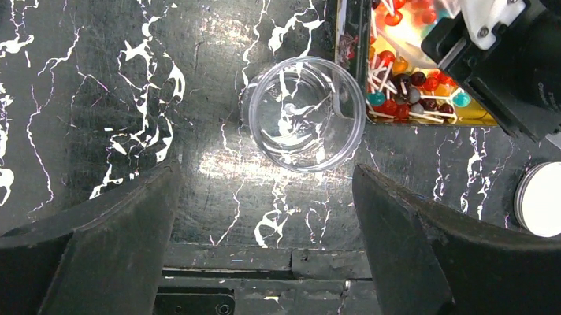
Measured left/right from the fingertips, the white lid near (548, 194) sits 12.3 inches right.
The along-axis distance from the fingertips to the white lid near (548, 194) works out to 4.0 inches.
